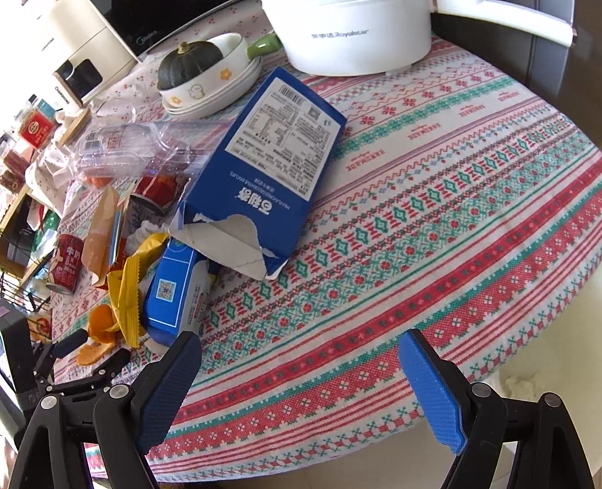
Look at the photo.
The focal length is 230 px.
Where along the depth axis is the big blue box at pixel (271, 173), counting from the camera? 0.197 m
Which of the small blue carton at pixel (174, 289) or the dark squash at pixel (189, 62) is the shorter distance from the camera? the small blue carton
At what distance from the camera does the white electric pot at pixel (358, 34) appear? 0.216 m
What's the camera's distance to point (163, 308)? 0.184 m
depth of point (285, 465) 0.153 m
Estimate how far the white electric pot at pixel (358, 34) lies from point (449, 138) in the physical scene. 0.153 m
